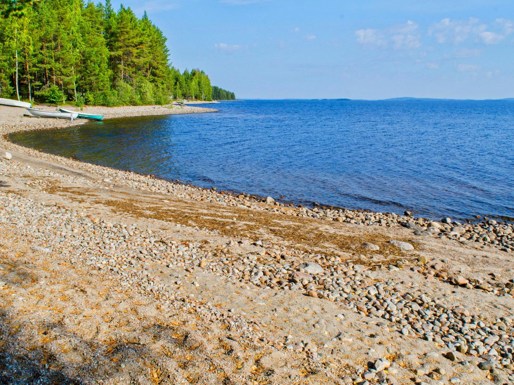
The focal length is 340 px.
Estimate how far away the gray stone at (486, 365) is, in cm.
590.2
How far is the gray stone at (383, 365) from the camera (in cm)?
567.6
